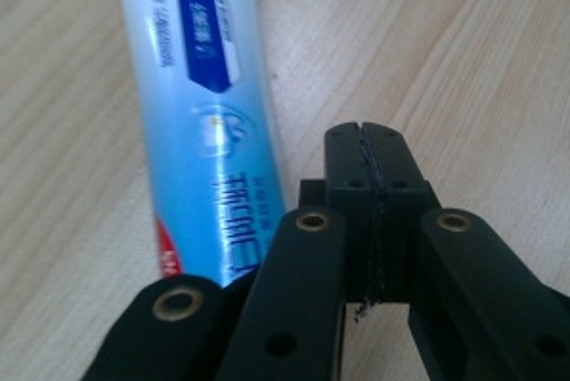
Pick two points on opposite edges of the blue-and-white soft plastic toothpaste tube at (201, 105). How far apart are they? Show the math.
True size: about 3.5 cm
Edges: (142, 114), (267, 96)
Size in the image = sqrt((267 - 142)^2 + (114 - 96)^2) = 126 px
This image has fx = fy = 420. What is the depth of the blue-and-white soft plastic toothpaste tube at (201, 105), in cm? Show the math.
Depth = focal length * true size / size in the image = 420 * 3.5 / 126 = 11.7 cm
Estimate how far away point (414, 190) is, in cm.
8.4
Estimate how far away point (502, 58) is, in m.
0.16
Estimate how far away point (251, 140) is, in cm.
11.1
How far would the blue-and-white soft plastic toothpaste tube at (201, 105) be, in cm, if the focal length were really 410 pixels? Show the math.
Depth = focal length * true size / size in the image = 410 * 3.5 / 126 = 11.4 cm
